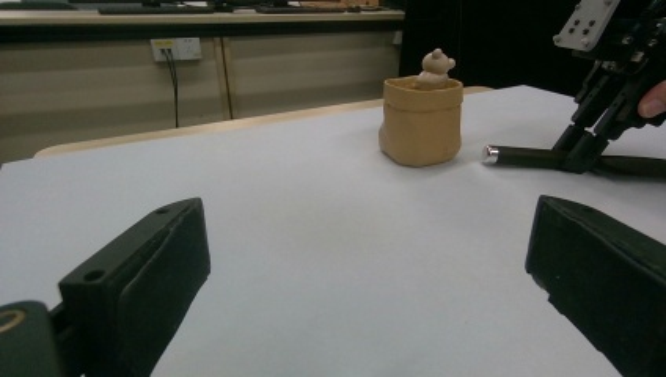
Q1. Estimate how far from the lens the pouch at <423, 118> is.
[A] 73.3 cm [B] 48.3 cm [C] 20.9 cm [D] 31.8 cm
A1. D

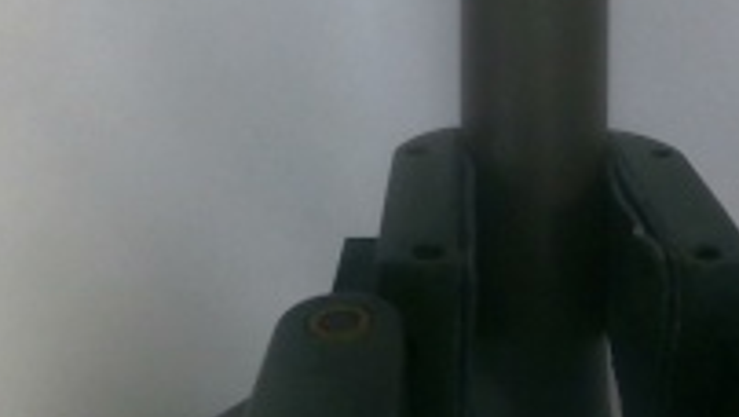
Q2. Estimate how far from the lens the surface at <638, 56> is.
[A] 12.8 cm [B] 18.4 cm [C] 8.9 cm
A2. A

